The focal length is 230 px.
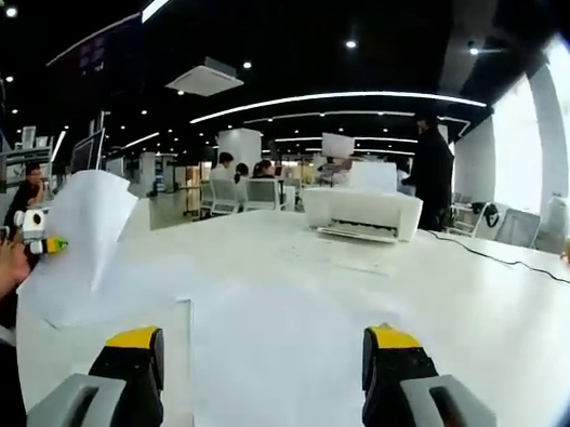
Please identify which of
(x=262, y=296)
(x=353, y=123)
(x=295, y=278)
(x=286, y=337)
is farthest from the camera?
(x=353, y=123)

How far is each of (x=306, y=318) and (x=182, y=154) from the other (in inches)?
217.58

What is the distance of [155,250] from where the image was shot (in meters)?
0.52

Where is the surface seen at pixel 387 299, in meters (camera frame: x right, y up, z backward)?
(0.170, -0.137, -0.325)

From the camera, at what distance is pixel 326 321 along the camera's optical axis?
0.27 m

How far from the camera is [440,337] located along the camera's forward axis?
0.21 meters

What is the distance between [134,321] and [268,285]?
22.6 cm

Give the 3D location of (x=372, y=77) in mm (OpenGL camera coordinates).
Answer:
(1558, 2357, -3218)

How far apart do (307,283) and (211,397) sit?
0.879 feet

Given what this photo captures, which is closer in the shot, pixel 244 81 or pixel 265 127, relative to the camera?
pixel 244 81

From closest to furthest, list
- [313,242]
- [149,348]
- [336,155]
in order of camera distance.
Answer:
[149,348], [313,242], [336,155]

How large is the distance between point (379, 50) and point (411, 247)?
10.407 feet

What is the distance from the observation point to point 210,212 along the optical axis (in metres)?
3.36

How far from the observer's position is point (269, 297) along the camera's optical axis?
0.33m

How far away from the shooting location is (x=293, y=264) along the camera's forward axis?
1.576 feet

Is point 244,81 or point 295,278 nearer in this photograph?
point 295,278

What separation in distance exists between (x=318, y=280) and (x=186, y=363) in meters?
0.28

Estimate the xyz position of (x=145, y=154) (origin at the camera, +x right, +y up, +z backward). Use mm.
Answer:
(-3331, 1511, -4646)

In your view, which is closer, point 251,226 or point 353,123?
point 251,226

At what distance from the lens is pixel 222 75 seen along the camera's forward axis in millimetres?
2770

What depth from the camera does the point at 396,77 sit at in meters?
3.06

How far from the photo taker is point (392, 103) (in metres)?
4.16

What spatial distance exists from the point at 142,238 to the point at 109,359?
0.68 m
